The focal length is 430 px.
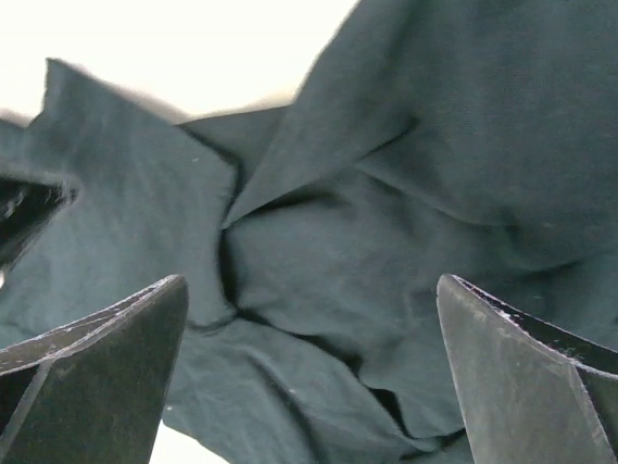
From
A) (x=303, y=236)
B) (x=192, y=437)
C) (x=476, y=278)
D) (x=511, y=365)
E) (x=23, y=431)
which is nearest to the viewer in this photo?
(x=23, y=431)

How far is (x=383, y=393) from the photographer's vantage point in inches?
9.22

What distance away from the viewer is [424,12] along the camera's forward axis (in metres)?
0.156

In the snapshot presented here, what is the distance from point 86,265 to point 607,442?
34.6 cm

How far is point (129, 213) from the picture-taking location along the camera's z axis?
305mm

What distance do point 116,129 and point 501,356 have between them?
10.71 inches

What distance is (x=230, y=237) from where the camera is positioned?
0.258 meters

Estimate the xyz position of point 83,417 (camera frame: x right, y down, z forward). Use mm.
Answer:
(-44, 36, 84)

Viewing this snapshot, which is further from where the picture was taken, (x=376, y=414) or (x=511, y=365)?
(x=376, y=414)

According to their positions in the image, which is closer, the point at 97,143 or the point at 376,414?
the point at 376,414

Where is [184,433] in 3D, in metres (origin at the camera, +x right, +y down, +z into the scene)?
(-0.103, 0.166, 0.355)

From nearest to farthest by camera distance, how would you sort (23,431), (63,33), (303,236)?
(23,431), (303,236), (63,33)

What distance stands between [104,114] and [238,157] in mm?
113

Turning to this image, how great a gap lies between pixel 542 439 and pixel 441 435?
0.471 ft

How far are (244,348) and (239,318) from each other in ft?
0.075

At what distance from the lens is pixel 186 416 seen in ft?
1.136

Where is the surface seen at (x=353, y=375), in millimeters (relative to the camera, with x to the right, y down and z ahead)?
(26, 82, 244)

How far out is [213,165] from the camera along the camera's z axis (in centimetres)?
24.7

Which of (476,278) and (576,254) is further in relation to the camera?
(476,278)

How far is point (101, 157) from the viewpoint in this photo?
297 mm

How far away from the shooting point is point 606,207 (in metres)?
0.144

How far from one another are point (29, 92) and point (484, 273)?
13.38 inches

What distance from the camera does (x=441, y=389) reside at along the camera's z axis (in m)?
0.188
